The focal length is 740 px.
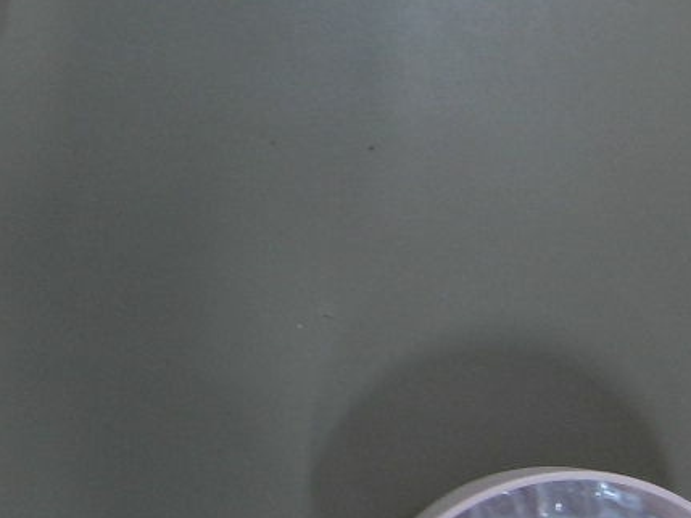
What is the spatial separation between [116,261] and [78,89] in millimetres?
97

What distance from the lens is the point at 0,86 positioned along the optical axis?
1.313 ft

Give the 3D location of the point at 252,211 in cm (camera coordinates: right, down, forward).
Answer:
(-5.1, -2.6, 40.7)

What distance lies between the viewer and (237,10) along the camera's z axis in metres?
0.408

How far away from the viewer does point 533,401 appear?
0.415 metres

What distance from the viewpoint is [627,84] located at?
1.377 feet

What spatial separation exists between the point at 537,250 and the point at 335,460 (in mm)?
160

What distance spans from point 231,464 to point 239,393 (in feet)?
0.123

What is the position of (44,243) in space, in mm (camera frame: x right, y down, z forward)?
(-162, -8, 401)

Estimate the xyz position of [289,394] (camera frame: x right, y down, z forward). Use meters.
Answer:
(-0.030, 0.073, 0.407)

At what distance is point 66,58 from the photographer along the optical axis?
15.84 inches

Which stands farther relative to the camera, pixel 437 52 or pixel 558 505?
pixel 437 52

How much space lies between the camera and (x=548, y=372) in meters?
0.416

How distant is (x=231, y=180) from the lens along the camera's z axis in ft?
1.334

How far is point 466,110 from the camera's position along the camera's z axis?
0.414m

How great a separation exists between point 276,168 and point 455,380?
0.152m

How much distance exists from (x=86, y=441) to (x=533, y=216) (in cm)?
27.1

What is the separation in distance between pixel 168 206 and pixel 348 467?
171 mm

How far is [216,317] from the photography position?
406mm

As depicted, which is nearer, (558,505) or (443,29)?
(558,505)

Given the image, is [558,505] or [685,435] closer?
[558,505]
